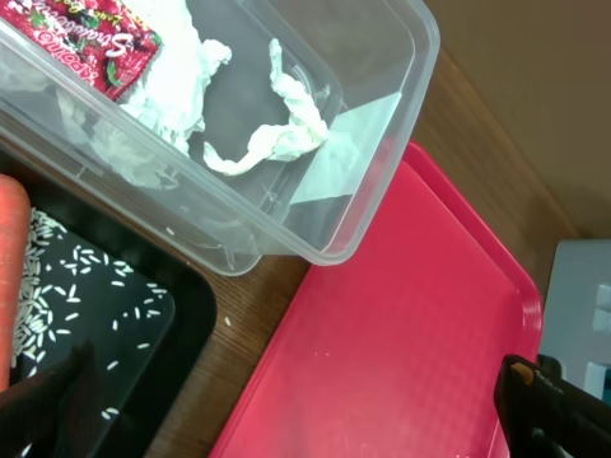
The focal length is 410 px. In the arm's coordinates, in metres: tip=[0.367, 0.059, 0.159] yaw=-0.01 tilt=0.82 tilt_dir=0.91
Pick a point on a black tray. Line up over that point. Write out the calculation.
Black tray: at (167, 346)
Going straight down, the gripper lands at: (133, 329)
Offset right in the picture ≈ 0.018 m
Offset up in the picture ≈ -0.009 m
Picture right, in the arm's axes = (cos(yaw), sin(yaw)) = (cos(-0.01), sin(-0.01)) = (1.000, -0.010)
Picture up, in the arm's axes = (-sin(yaw), cos(yaw)) = (0.010, 1.000)
Move = offset right · picture right + offset up · picture up = 0.018 · (1.000, -0.010) + (-0.009) · (0.010, 1.000) = (0.018, -0.009) m
New position = tip + move = (0.367, 0.059) + (0.018, -0.009) = (0.385, 0.050) m
Distance to move = √(0.018² + (-0.009)²) = 0.02012 m
Already lined up (within 0.02 m)? 0.02012 ≥ 0.02, so no
